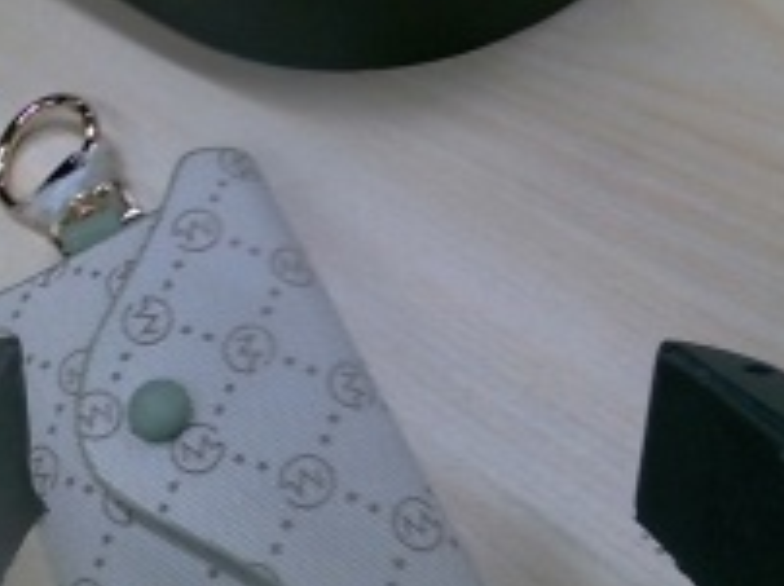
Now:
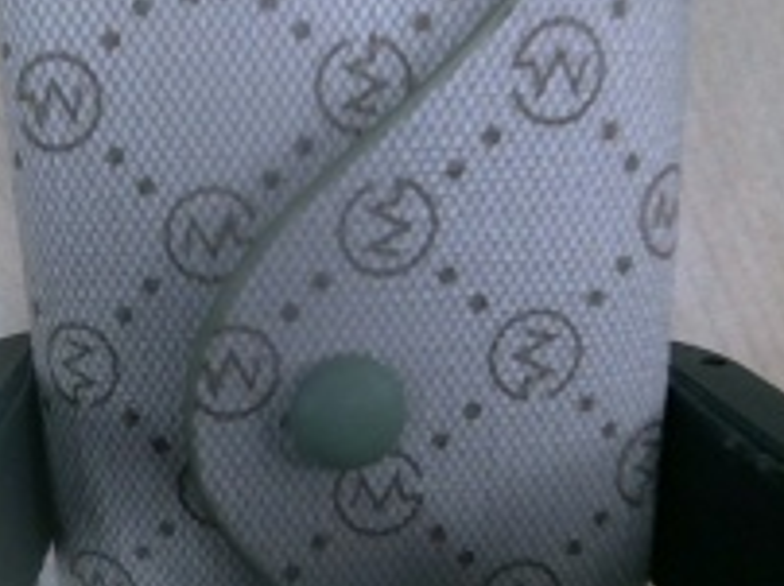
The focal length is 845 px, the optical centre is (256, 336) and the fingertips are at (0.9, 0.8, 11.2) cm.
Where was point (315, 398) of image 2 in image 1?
[139, 408]
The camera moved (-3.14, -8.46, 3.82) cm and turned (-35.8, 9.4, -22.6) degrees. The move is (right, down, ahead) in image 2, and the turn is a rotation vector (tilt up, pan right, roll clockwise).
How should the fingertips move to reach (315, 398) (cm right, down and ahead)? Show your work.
Same point in image 1: (139, 408)
Lens distortion: small
Corrected for the turn = (139, 408) rotated by (35.8, -9.4, 22.6) degrees = (55, -266)
Parallax in y = -266 - 398 = -664 px
Pixels from centre = -266 - 336 = -602 px
Depth = (focal length × move down - pixels from centre × move ahead) / parallax = (845 × (-8.46) - (-602) × 3.82) / (-664) = (-7148.7 - (-2299.64)) / (-664) = -4849.06 / (-664) = 7.3 cm
Right of the camera = (x - centre x) × depth / focal length = (315 - 256) × 7.3 / 845 = 0.5 cm
Down from the camera = (y - centre y) × depth / focal length = (398 - 336) × 7.3 / 845 = 0.5 cm
From the fingertips = (right, down, depth) - fingertips = (0.5, 0.5, 7.3) - (0.9, 0.8, 11.2) = (-0.4, -0.3, -3.9) cm
Would the fingertips close on that exact spot? maybe
